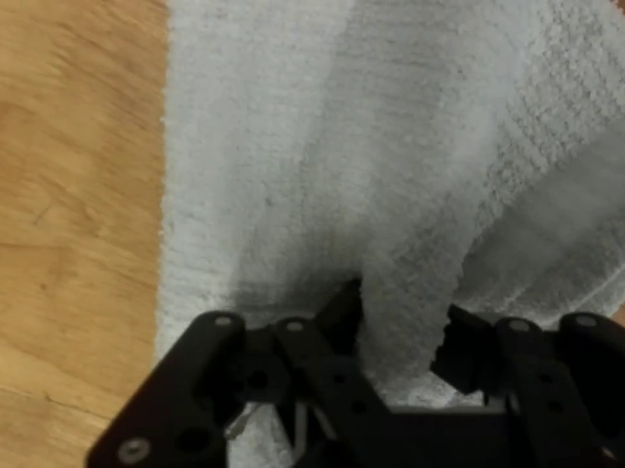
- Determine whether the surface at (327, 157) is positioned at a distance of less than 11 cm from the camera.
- No
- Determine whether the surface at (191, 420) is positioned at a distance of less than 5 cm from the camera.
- No
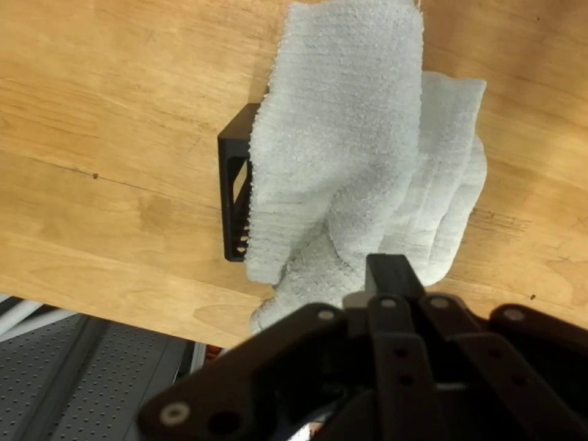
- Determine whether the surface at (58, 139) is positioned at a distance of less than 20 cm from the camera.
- No
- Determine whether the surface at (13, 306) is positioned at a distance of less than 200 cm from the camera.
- Yes
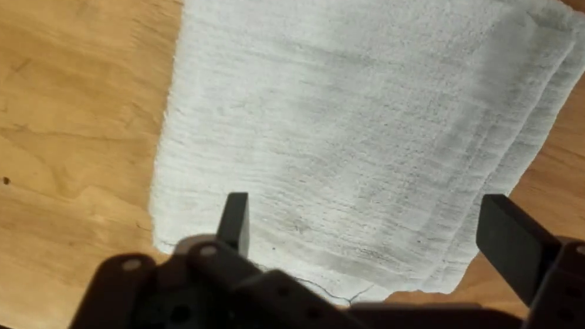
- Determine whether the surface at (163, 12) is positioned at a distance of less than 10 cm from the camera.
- No
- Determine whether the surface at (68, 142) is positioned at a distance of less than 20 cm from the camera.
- No
